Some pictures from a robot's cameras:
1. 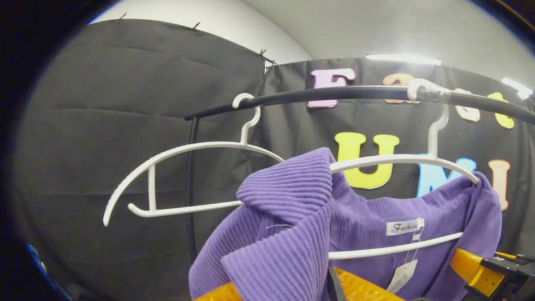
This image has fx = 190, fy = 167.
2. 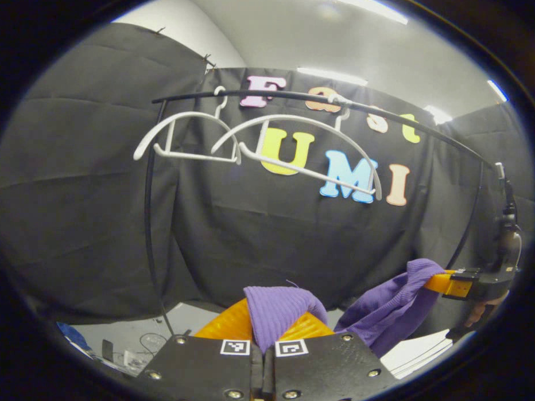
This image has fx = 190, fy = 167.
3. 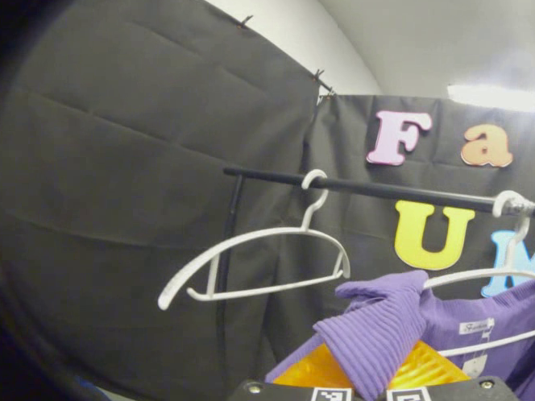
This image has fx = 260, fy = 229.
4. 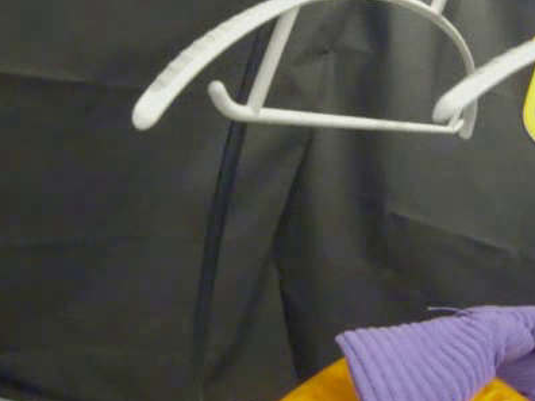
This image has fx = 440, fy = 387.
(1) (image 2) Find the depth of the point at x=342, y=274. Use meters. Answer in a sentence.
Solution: Along the camera's viewing axis, the point at x=342, y=274 is 1.102 metres out.
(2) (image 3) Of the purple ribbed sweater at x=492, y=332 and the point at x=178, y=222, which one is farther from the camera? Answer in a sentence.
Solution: Of the pair the point at x=178, y=222 and the purple ribbed sweater at x=492, y=332, the one farther out is the point at x=178, y=222.
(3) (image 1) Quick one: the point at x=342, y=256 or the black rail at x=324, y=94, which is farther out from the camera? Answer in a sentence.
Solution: Checking the black rail at x=324, y=94 against the point at x=342, y=256, the farther from the camera turns out to be the black rail at x=324, y=94.
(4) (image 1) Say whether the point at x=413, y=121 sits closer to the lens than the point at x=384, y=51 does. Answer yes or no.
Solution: yes
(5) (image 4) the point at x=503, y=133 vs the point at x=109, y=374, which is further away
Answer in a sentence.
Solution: For the point at x=503, y=133 versus the point at x=109, y=374, the deeper object is the point at x=109, y=374.
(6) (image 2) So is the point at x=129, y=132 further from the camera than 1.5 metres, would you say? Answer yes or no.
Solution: no
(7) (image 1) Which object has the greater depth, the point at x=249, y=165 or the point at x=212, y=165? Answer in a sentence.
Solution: Of the point at x=249, y=165 and the point at x=212, y=165, the more remote from the camera is the point at x=249, y=165.
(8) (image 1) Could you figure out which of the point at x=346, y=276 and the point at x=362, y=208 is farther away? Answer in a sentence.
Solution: For the point at x=346, y=276 versus the point at x=362, y=208, the deeper object is the point at x=362, y=208.
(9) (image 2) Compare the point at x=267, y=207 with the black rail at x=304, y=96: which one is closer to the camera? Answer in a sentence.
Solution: Looking at the point at x=267, y=207 and the black rail at x=304, y=96, what sits nearer the lens is the black rail at x=304, y=96.
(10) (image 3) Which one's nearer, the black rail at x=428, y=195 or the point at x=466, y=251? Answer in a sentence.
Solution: Of the black rail at x=428, y=195 and the point at x=466, y=251, the one in front from the camera's view is the black rail at x=428, y=195.
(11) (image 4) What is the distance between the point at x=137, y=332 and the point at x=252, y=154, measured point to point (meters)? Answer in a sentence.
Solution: Between the point at x=137, y=332 and the point at x=252, y=154, the distance is 0.651 metres.
